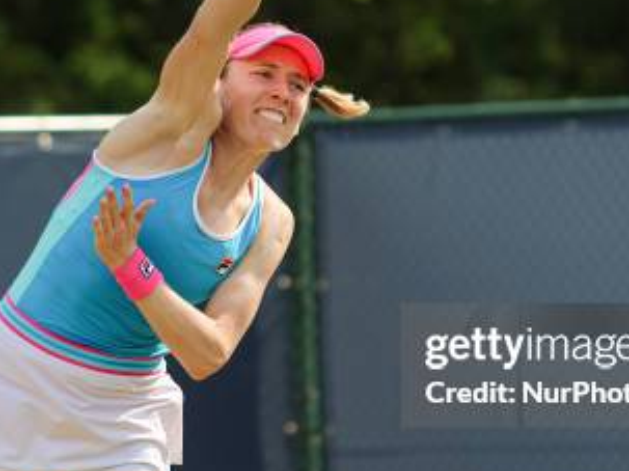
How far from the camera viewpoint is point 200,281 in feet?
33.1

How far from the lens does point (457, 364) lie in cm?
1504

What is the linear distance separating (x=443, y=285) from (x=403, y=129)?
1.93 feet

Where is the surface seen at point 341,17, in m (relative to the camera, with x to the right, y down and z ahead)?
(0.21, -1.66, 37.84)

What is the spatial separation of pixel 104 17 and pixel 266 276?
99.5 feet

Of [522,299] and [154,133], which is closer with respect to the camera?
[154,133]

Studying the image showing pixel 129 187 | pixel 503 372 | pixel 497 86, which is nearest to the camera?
pixel 129 187

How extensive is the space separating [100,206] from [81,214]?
0.54 meters

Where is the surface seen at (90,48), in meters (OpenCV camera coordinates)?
(-1.80, -1.50, 39.99)

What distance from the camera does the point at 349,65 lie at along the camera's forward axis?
37.9 metres

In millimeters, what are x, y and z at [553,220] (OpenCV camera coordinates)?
(732, -45, 15239)

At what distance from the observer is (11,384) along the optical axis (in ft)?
33.4

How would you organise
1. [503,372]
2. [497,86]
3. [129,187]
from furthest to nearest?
1. [497,86]
2. [503,372]
3. [129,187]

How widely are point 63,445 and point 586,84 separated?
89.2 ft

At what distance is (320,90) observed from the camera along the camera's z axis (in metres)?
10.8

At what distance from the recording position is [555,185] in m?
15.3

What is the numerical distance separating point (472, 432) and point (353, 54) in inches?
890

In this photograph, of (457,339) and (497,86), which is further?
(497,86)

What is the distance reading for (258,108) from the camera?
9.98 meters

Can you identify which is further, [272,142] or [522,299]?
[522,299]

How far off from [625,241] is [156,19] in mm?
25595

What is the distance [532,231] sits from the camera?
15.3m

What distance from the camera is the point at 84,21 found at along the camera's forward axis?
133 ft
